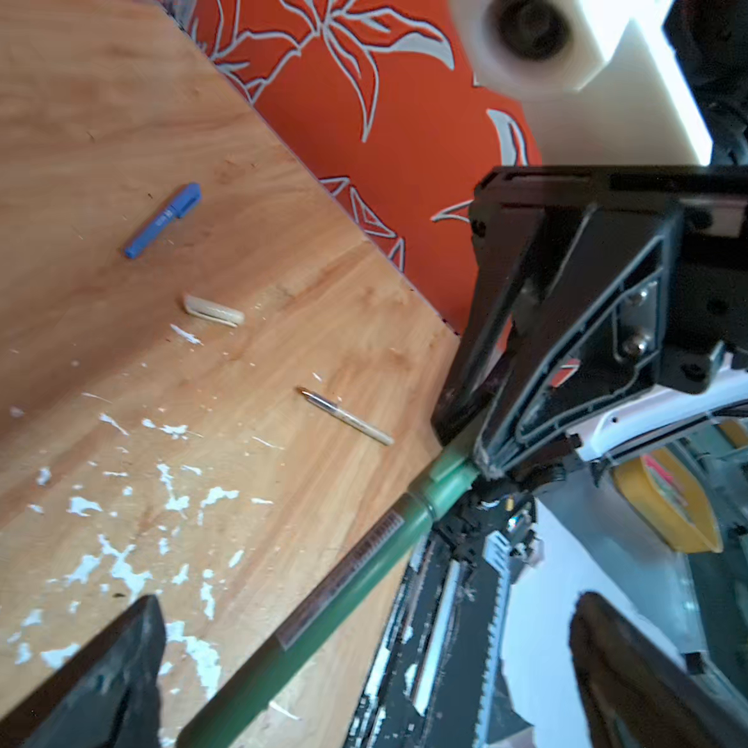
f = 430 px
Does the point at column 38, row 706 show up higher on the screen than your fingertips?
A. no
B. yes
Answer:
A
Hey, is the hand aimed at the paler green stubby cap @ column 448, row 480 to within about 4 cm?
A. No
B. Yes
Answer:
B
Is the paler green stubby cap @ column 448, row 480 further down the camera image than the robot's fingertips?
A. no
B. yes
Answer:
A
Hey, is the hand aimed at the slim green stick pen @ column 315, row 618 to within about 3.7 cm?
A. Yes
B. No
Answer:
A
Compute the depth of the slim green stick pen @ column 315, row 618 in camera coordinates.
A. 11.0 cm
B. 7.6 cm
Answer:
A
